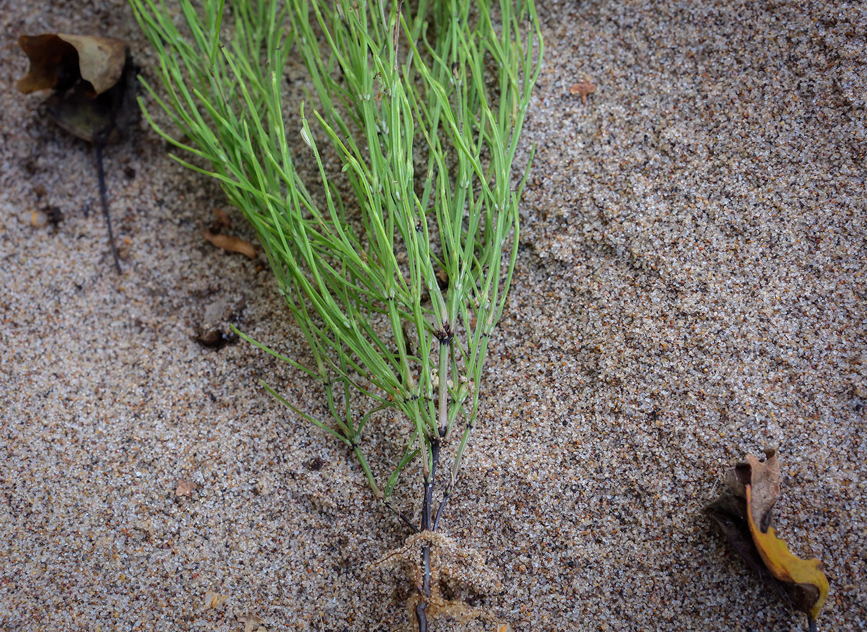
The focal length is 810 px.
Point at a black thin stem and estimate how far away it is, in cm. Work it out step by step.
Location: (105, 202)
Endpoints: (96, 143), (119, 273)
Size in pixels = sqrt((119 - 96)^2 + (273 - 143)^2) = 132 px
Real size: about 3.4 cm
Distance from the camera = focal length * real size / size in pixels = 810 * 3.4 / 132 = 20.9 cm
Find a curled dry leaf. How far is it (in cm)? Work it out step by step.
Location: (85, 92)
Endpoints: (62, 33), (119, 272)
Size in pixels = sqrt((119 - 62)^2 + (272 - 33)^2) = 246 px
Real size: about 6.3 cm
Distance from the camera = focal length * real size / size in pixels = 810 * 6.3 / 246 = 20.7 cm
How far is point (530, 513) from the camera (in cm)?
17.2
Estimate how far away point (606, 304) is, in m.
0.181
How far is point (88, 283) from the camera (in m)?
0.201
